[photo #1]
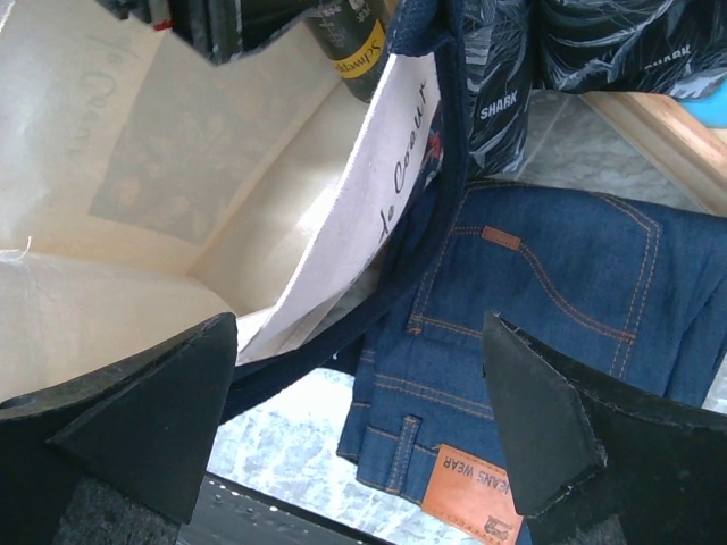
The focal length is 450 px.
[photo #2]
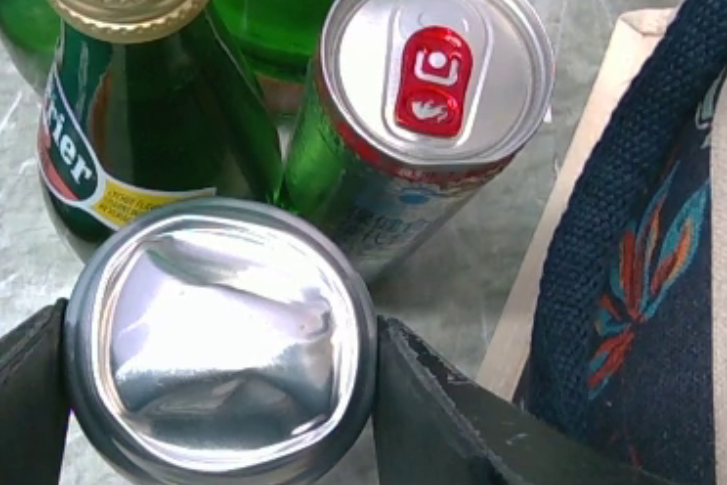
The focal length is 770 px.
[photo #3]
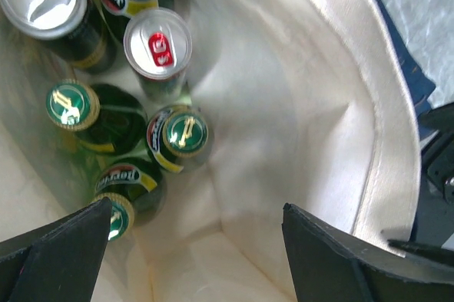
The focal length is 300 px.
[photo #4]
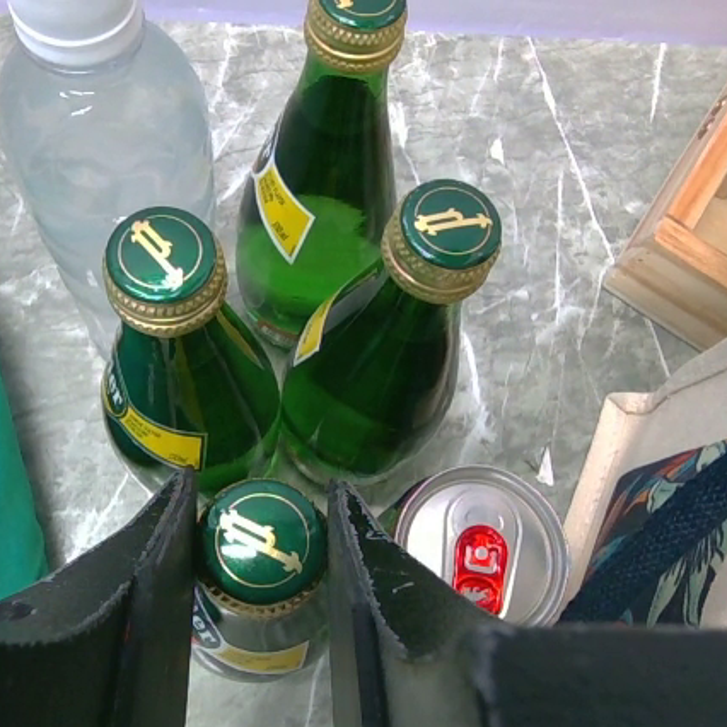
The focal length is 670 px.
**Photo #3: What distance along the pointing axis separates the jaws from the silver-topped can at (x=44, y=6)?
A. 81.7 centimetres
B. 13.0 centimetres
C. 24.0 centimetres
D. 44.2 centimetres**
B

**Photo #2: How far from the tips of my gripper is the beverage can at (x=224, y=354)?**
2.0 centimetres.

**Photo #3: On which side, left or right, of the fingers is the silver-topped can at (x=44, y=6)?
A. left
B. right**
A

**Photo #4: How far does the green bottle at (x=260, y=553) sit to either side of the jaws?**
Left by 0.1 centimetres.

